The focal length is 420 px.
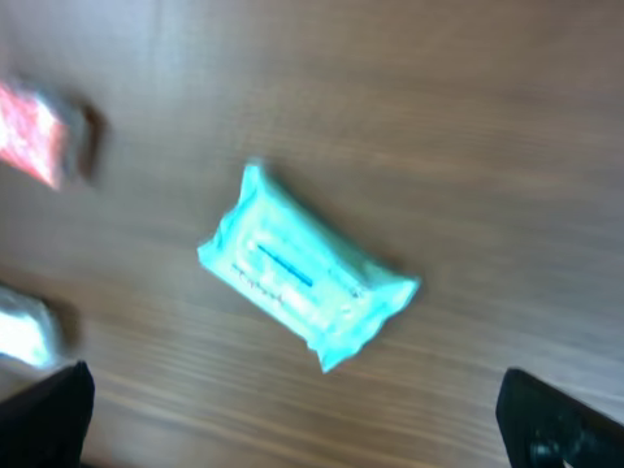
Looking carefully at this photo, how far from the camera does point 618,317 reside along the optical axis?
0.871 ft

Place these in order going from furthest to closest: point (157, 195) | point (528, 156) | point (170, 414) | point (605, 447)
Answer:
point (170, 414) > point (157, 195) > point (528, 156) > point (605, 447)

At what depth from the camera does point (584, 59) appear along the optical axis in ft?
0.737

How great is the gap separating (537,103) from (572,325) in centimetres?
14.2

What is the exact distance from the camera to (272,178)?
0.283 metres

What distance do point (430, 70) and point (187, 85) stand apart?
0.154m

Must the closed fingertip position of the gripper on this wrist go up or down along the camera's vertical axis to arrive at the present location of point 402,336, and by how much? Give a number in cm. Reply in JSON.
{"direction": "down", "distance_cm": 3.8}

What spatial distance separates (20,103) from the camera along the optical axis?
27.4 cm

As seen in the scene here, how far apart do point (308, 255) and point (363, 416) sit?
0.499 ft

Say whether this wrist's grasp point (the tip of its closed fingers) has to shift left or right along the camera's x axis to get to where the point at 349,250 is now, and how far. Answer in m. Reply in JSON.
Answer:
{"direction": "right", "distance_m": 0.028}

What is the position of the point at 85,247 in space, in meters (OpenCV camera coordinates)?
(-0.187, 0.011, 0.338)

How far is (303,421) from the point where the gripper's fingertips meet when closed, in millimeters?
280

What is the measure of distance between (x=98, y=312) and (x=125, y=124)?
169 mm

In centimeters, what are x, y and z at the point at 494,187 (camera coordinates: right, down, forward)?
(10.9, -2.8, 25.6)

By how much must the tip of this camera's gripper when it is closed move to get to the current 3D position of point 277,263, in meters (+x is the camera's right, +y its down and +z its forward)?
(-0.018, -0.016, 0.176)

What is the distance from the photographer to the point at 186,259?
0.320 m

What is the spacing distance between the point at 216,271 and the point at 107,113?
0.452 feet

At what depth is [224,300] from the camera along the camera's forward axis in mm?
325

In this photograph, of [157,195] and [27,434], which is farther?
[157,195]

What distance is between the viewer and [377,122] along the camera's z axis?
0.845ft

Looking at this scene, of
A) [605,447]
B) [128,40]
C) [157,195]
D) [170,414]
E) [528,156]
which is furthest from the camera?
[170,414]

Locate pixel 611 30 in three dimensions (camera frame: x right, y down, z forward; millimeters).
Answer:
(152, -104, 218)

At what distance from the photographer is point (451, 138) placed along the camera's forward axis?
251 millimetres

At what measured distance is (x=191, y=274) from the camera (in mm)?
324

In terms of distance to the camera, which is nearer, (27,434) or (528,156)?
(27,434)

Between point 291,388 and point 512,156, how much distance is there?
233 mm

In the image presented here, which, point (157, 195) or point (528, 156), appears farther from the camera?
point (157, 195)
